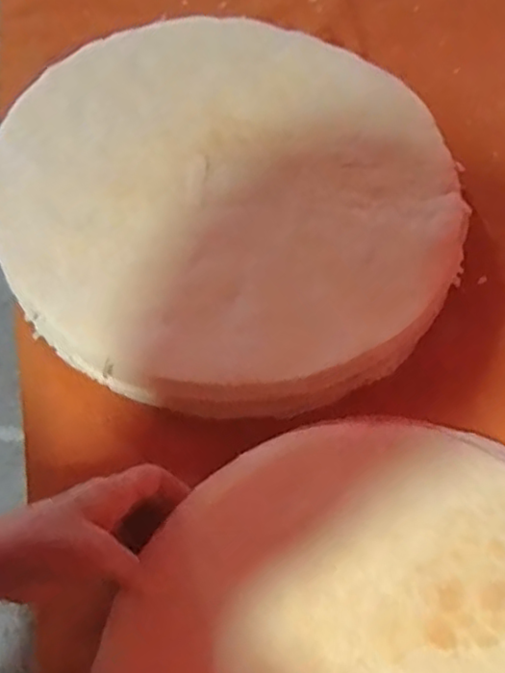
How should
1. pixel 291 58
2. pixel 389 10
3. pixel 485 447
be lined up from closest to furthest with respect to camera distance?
pixel 485 447
pixel 291 58
pixel 389 10

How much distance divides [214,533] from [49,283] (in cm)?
22.6

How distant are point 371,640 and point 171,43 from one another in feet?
1.778

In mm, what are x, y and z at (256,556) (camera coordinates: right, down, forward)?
(3, 142, 405)

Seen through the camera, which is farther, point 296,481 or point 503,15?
point 503,15

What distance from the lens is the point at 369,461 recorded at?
1.460ft

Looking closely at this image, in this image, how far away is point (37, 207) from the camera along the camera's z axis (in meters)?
0.526

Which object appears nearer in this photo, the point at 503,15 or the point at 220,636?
the point at 220,636

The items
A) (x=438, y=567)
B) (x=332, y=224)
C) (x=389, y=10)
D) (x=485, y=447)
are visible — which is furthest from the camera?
(x=389, y=10)

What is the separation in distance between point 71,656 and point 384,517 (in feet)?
0.728

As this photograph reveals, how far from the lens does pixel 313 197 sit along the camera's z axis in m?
0.546

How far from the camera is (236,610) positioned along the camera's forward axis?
390 mm

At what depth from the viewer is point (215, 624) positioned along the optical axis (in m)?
0.384

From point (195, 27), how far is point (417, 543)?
0.513 metres

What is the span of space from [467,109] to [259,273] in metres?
0.323

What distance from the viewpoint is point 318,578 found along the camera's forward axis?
1.341ft

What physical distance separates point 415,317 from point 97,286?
238 mm

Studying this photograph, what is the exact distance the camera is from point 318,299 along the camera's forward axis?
1.610 ft

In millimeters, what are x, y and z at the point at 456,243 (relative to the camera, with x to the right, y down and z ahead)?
(166, -74, 533)

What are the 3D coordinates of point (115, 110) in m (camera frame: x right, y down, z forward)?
(-0.115, -0.189, 0.583)

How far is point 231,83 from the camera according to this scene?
0.610 m

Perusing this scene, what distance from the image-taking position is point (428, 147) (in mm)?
575

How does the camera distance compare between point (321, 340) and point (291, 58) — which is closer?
point (321, 340)
